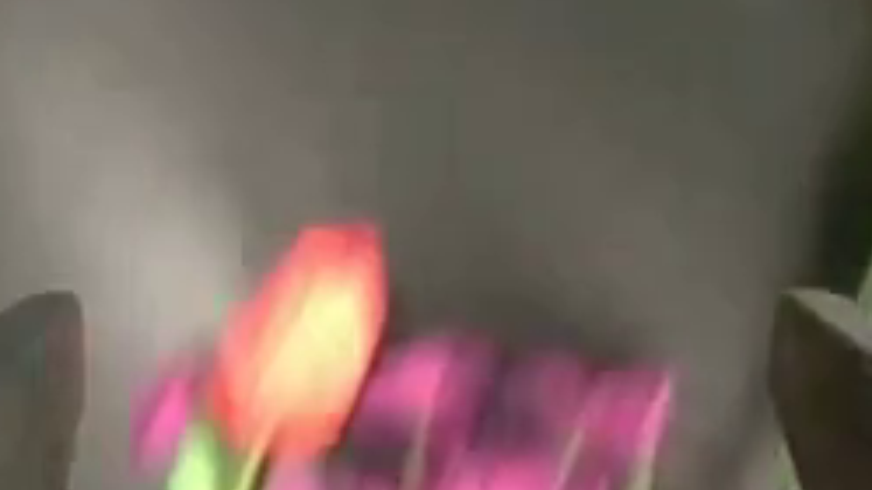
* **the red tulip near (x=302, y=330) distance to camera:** 28 centimeters
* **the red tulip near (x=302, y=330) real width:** 4 centimeters
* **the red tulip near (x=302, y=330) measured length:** 6 centimeters
